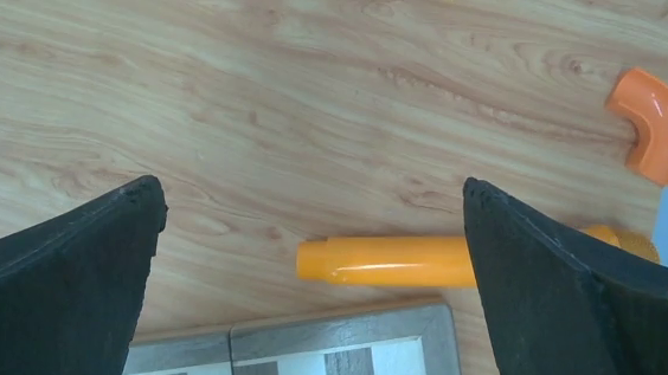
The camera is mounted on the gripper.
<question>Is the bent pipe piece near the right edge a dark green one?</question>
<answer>No, the bent pipe piece is orange, not dark green.</answer>
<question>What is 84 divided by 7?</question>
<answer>12</answer>
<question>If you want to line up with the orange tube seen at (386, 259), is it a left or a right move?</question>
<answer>Right</answer>
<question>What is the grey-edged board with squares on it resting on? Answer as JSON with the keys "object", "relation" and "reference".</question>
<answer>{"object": "grey-edged board", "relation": "on", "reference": "wood-grain surface"}</answer>
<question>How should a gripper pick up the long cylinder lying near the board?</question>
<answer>Close the fingers across its narrow width near the middle, gripping firmly enough that it doesn't roll or slip.</answer>
